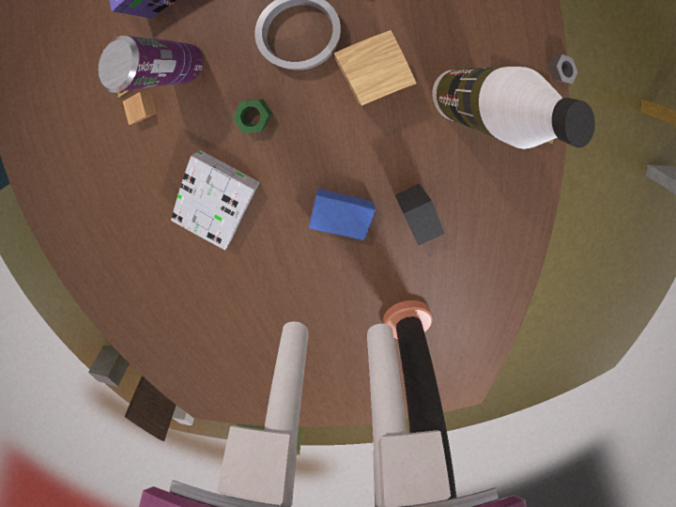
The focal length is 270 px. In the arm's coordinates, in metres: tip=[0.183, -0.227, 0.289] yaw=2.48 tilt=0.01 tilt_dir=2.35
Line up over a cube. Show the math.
Cube: at (375, 68)
Spot straight below the gripper: (339, 181)
Offset right in the image ~ 0.032 m
Offset up in the image ~ 0.140 m
Image right, in the arm's axes = (cos(yaw), sin(yaw)) = (cos(2.48), sin(2.48)) = (-0.789, 0.614)
Image up, in the arm's axes = (-sin(yaw), cos(yaw)) = (-0.614, -0.789)
Move = offset right * image right + offset up * image up = 0.032 * (-0.789, 0.614) + 0.140 * (-0.614, -0.789) = (-0.111, -0.091) m
Target = tip + move = (0.183, -0.227) + (-0.111, -0.091) = (0.072, -0.318) m
Distance to move = sqrt((-0.111)**2 + (-0.091)**2) = 0.144 m
Already lined up (within 0.02 m)? 0.144 >= 0.02, so no
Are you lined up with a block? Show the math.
Block: at (342, 214)
Spot straight below the gripper: (339, 181)
Offset right in the image ~ 0.005 m
Offset up in the image ~ -0.036 m
Image right, in the arm's axes = (cos(yaw), sin(yaw)) = (cos(2.48), sin(2.48)) = (-0.789, 0.614)
Image up, in the arm's axes = (-sin(yaw), cos(yaw)) = (-0.614, -0.789)
Move = offset right * image right + offset up * image up = 0.005 * (-0.789, 0.614) + (-0.036) * (-0.614, -0.789) = (0.018, 0.031) m
Target = tip + move = (0.183, -0.227) + (0.018, 0.031) = (0.201, -0.196) m
Distance to move = sqrt(0.018**2 + 0.031**2) = 0.036 m
Lined up (within 0.02 m)? 0.036 >= 0.02, so no
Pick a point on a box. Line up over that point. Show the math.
Box: at (212, 199)
Spot straight below the gripper: (339, 181)
Offset right in the image ~ -0.163 m
Offset up in the image ~ -0.012 m
Image right, in the arm's axes = (cos(yaw), sin(yaw)) = (cos(2.48), sin(2.48)) = (-0.789, 0.614)
Image up, in the arm's axes = (-sin(yaw), cos(yaw)) = (-0.614, -0.789)
Move = offset right * image right + offset up * image up = -0.163 * (-0.789, 0.614) + (-0.012) * (-0.614, -0.789) = (0.136, -0.091) m
Target = tip + move = (0.183, -0.227) + (0.136, -0.091) = (0.319, -0.318) m
Distance to move = sqrt(0.136**2 + (-0.091)**2) = 0.164 m
Already lined up (within 0.02 m)? 0.164 >= 0.02, so no
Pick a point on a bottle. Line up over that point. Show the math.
Bottle: at (513, 106)
Spot straight below the gripper: (339, 181)
Offset right in the image ~ 0.118 m
Offset up in the image ~ 0.122 m
Image right, in the arm's axes = (cos(yaw), sin(yaw)) = (cos(2.48), sin(2.48)) = (-0.789, 0.614)
Image up, in the arm's axes = (-sin(yaw), cos(yaw)) = (-0.614, -0.789)
Move = offset right * image right + offset up * image up = 0.118 * (-0.789, 0.614) + 0.122 * (-0.614, -0.789) = (-0.168, -0.024) m
Target = tip + move = (0.183, -0.227) + (-0.168, -0.024) = (0.015, -0.251) m
Distance to move = sqrt((-0.168)**2 + (-0.024)**2) = 0.170 m
Already lined up (within 0.02 m)? 0.170 >= 0.02, so no
